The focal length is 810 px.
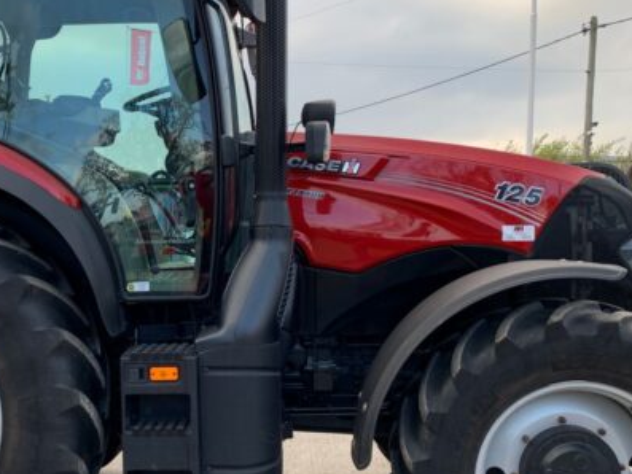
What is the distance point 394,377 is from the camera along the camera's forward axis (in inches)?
111

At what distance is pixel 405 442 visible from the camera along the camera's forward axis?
280 cm

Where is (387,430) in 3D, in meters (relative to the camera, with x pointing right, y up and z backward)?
(0.29, -0.79, -3.38)

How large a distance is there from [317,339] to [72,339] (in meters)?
1.14

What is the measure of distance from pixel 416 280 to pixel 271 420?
957mm

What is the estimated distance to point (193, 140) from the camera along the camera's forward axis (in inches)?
119

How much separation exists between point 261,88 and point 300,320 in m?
1.01

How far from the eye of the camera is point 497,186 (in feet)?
11.1

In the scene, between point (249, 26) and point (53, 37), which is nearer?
point (53, 37)

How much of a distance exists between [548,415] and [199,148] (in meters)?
1.54

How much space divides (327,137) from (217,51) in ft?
1.74

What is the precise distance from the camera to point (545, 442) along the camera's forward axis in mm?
2819

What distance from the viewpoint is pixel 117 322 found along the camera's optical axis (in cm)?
279

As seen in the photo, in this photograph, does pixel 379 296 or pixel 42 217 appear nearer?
pixel 42 217

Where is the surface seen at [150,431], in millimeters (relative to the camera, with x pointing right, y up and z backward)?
(-555, -655, -2665)

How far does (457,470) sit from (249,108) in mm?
1656

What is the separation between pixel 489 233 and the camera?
10.9ft

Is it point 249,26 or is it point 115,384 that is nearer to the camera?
point 115,384

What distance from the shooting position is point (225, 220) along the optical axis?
3040 millimetres

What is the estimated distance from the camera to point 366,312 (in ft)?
11.3

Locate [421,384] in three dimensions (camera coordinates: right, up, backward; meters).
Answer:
(0.36, -0.51, -2.87)
